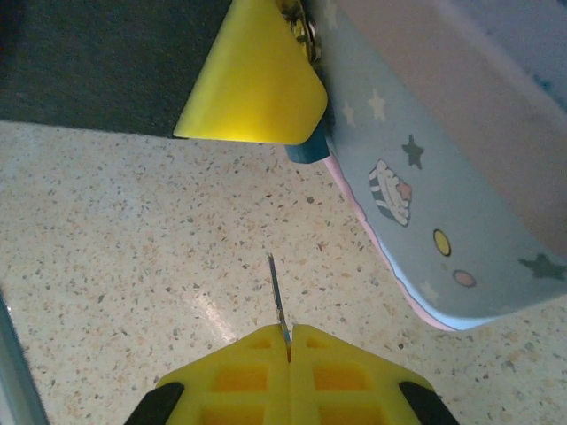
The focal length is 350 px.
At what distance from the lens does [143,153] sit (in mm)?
224

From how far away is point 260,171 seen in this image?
18.8 cm

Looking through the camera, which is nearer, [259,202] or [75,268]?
[259,202]

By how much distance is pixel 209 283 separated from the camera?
17.9cm

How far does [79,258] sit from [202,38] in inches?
7.87

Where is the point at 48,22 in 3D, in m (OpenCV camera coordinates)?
(-0.037, -0.030, 0.054)

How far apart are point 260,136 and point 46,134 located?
26.4cm

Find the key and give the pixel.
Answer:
(276, 290)

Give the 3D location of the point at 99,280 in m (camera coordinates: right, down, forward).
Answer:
(-0.112, 0.039, 0.208)

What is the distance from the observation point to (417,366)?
135mm

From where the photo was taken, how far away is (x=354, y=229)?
0.524 feet

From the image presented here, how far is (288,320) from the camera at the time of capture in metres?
0.159

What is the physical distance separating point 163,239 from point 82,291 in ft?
0.209

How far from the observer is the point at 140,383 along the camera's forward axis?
0.581 ft

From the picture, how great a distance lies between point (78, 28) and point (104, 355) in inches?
7.26

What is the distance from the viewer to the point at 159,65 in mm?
65

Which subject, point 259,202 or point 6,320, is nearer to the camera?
point 259,202

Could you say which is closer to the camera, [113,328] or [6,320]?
[113,328]
